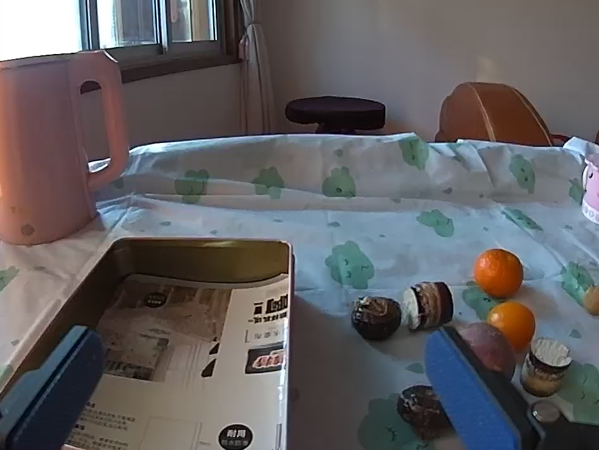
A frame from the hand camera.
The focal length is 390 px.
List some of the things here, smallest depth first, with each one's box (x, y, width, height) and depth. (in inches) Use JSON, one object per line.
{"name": "orange fruit", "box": [487, 301, 49, 50], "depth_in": 8.7}
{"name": "orange fruit", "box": [473, 249, 50, 49], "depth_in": 10.9}
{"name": "brown leather armchair", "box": [435, 82, 130, 64], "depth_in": 49.4}
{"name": "black round stool", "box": [285, 96, 101, 39], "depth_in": 81.0}

